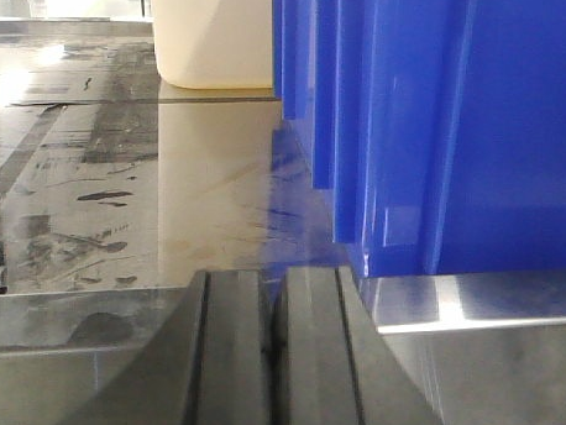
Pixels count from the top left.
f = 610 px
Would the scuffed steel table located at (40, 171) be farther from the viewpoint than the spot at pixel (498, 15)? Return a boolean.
True
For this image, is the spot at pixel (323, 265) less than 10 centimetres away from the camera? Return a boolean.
False
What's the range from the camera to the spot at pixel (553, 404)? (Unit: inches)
The spot at pixel (553, 404) sits 10.1 inches from the camera.
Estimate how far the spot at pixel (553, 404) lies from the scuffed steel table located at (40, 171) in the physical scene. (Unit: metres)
The distance separating the scuffed steel table located at (40, 171) and the spot at pixel (553, 404) is roughly 0.328 metres.
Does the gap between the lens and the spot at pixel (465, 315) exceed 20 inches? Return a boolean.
False
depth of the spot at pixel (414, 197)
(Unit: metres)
The spot at pixel (414, 197) is at a depth of 0.263 metres.
